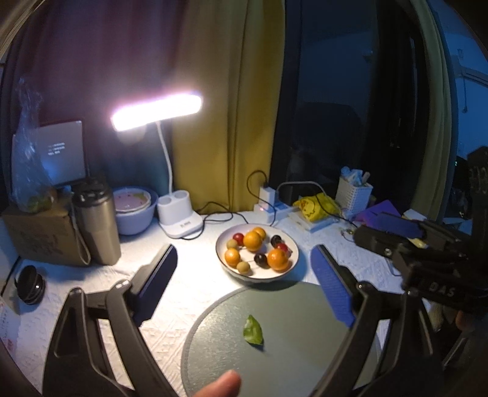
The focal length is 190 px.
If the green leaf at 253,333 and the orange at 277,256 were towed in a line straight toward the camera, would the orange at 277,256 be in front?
no
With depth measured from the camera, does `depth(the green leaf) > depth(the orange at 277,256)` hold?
no
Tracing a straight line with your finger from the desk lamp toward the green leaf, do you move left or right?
right
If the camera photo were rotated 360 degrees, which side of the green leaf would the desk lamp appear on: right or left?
left
